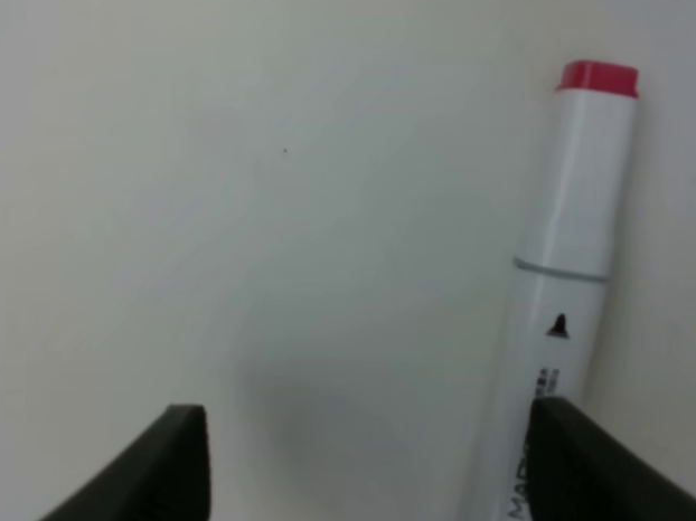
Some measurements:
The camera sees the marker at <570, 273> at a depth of 5 inches.
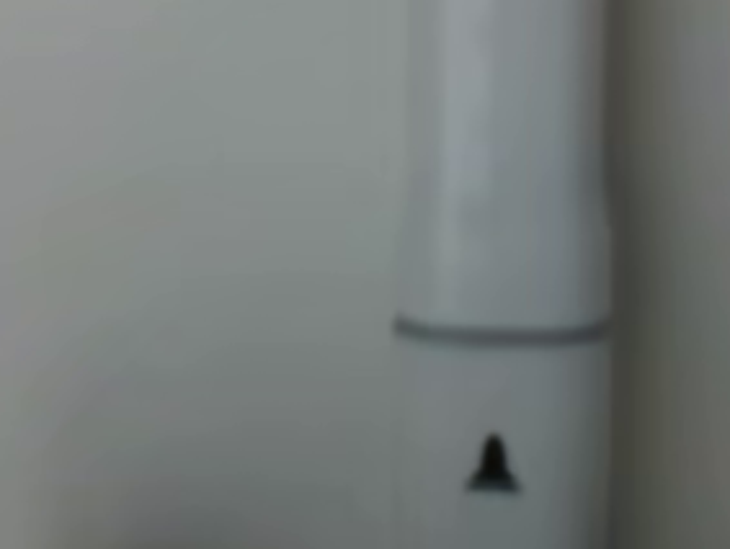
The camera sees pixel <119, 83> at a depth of 5 inches.
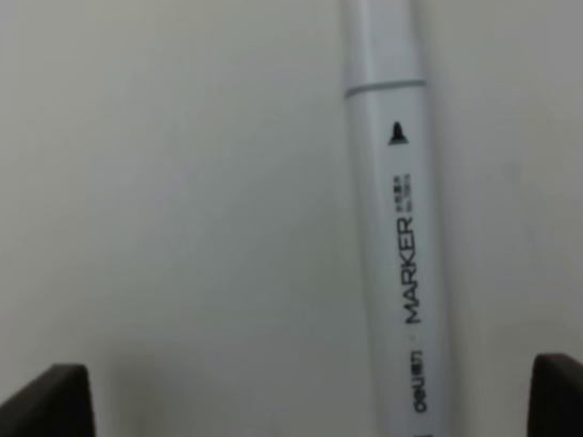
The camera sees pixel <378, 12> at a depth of 6 inches.
